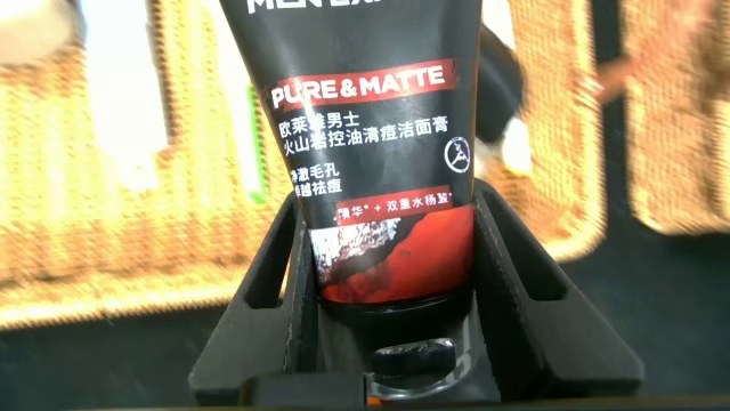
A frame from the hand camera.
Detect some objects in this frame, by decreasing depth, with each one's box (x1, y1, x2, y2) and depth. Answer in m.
- woven straw placemat: [622, 0, 730, 234], 0.266 m
- white tube: [482, 0, 532, 175], 0.263 m
- white tube: [201, 0, 265, 199], 0.240 m
- woven straw placemat: [712, 84, 730, 221], 0.236 m
- woven straw placemat: [487, 0, 606, 260], 0.235 m
- woven straw placemat: [0, 0, 291, 329], 0.223 m
- white tube: [79, 0, 169, 191], 0.220 m

